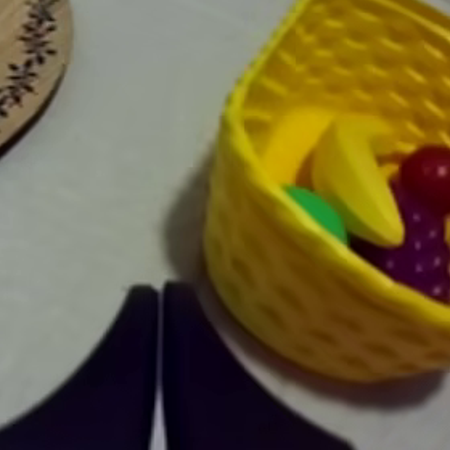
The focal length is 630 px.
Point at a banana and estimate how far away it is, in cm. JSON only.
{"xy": [354, 185], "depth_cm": 29.9}
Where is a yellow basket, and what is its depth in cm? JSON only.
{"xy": [302, 286], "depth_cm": 23.6}
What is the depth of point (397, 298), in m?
0.212
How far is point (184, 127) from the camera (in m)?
0.371
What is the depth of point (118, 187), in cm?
33.1
